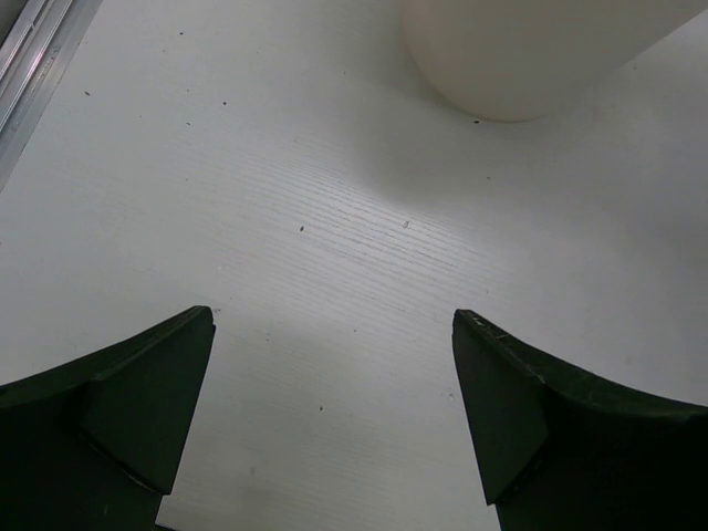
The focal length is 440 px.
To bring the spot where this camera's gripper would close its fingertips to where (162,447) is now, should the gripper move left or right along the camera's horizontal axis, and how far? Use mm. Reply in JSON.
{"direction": "left", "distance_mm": 42}

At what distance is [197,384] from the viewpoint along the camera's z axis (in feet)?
0.456

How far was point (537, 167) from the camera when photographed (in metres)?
0.333

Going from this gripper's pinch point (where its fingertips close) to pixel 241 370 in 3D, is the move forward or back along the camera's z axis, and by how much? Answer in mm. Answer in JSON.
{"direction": "forward", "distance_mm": 133}

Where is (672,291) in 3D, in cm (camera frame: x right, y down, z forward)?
(25.6, 1.7, 33.6)

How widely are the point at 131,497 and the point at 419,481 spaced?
23.6cm

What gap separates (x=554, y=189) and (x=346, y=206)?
163mm

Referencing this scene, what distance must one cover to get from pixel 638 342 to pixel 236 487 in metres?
0.309

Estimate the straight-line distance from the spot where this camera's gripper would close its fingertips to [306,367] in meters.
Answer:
0.149

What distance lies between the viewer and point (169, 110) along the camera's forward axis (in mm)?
298

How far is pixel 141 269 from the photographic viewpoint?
282 mm

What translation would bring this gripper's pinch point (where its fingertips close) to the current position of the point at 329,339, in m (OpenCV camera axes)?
(-0.006, 0.030, 0.144)

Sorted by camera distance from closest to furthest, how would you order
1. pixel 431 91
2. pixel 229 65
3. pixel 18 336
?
pixel 18 336 < pixel 229 65 < pixel 431 91

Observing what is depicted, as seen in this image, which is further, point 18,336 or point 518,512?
point 18,336

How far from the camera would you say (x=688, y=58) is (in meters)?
0.366

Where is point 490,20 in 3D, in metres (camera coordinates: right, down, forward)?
(0.081, -0.139, 0.239)

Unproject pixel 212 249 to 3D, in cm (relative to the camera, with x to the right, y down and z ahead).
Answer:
(-8.9, -1.4, 29.0)

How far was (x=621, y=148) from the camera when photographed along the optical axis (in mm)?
346

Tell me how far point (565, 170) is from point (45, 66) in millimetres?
384

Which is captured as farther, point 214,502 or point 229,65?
point 229,65

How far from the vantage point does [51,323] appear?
0.270 m

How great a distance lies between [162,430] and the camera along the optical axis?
0.112m

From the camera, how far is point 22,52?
11.74 inches

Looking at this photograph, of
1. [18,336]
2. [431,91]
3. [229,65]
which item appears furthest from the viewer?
[431,91]

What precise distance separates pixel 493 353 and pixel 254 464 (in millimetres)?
221

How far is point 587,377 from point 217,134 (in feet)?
0.918
